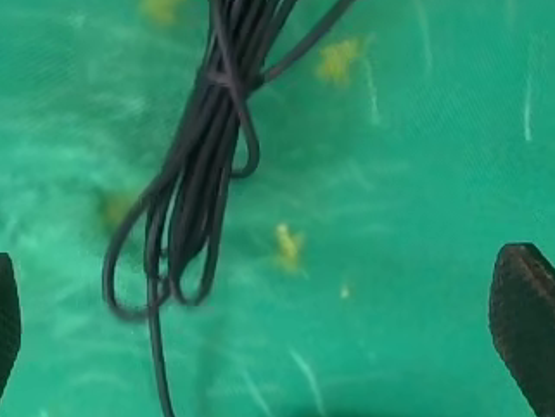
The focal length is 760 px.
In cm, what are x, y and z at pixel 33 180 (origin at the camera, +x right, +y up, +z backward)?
(-7.0, 0.8, -20.9)

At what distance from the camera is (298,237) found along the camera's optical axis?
24.2 centimetres

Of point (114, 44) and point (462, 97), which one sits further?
point (462, 97)

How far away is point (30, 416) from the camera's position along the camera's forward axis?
226 mm

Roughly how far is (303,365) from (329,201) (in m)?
0.057

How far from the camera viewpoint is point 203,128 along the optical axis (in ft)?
0.724

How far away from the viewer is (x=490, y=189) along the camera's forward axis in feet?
0.859

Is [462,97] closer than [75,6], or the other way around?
[75,6]

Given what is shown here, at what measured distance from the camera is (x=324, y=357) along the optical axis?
0.256 m

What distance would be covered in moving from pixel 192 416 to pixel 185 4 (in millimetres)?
130

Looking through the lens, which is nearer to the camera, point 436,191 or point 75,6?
point 75,6

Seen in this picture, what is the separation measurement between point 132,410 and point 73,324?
36 millimetres

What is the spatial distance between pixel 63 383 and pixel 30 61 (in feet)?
0.321

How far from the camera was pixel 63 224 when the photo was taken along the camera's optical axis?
8.48 inches

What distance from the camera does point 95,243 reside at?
0.220 m

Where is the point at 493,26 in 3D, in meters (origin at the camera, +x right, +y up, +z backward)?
(0.067, 0.057, -0.247)

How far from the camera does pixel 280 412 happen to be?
0.256m

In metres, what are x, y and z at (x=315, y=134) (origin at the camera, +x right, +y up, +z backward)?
(0.011, 0.023, -0.235)

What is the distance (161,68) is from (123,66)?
0.036ft

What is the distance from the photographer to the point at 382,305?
0.259 m

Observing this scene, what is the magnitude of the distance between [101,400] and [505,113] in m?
0.161
